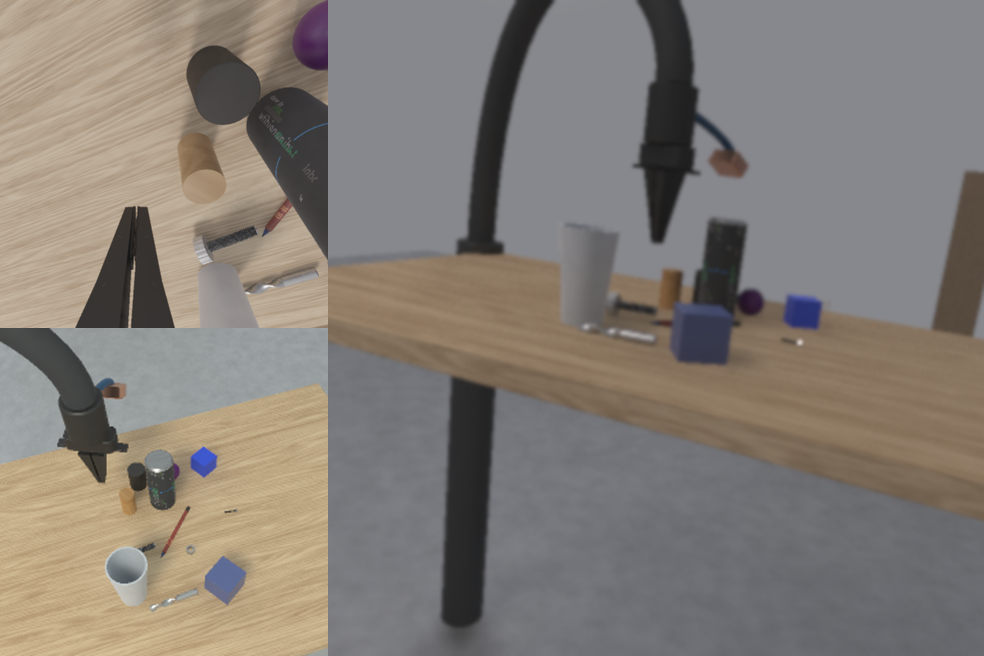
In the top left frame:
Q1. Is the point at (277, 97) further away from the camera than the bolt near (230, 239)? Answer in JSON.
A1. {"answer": false}

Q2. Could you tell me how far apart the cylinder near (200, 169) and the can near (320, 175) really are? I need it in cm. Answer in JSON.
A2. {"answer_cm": 7.0}

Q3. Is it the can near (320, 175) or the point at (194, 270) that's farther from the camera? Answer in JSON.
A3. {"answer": "point at (194, 270)"}

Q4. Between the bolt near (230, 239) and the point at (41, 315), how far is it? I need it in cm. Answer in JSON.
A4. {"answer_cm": 30.6}

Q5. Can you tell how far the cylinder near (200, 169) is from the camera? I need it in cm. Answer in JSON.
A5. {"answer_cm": 17.4}

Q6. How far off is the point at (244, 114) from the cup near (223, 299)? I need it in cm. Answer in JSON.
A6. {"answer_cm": 20.6}

